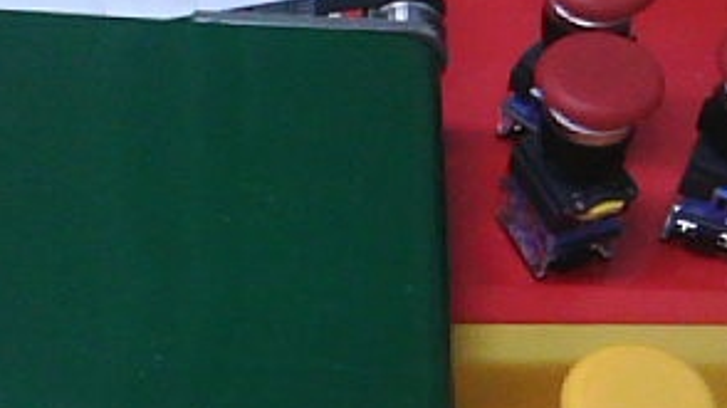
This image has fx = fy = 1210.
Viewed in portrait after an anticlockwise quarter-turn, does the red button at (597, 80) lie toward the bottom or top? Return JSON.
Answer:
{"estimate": "top"}
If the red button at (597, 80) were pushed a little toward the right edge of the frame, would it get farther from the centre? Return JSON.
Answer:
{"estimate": "yes"}
